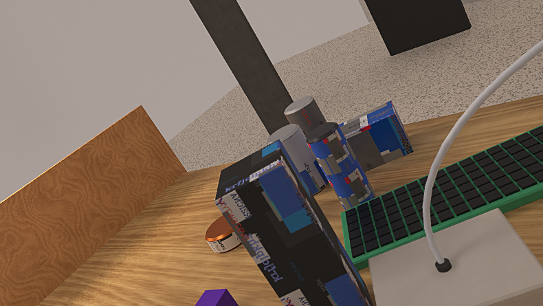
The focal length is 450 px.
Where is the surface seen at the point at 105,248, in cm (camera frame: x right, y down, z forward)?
(-42.8, 24.6, 116.3)

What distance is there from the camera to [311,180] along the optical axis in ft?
2.605

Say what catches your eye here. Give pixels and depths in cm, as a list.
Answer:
- can (339, 165): 65.6 cm
- box (377, 136): 75.4 cm

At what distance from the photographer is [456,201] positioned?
0.559 m

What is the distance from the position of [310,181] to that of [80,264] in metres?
0.697

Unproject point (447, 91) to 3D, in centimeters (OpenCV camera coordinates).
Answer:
(98.4, -34.5, 256.2)

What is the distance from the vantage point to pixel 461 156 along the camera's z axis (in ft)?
2.201

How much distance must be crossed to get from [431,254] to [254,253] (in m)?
0.161

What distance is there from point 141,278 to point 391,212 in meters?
0.526

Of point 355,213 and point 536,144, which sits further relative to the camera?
point 355,213

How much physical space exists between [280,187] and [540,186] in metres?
0.305

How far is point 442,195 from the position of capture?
0.588 meters

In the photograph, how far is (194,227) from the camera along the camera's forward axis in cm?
96.8

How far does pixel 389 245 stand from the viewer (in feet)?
1.827

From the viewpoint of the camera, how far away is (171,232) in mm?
1019

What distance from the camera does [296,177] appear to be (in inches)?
17.65
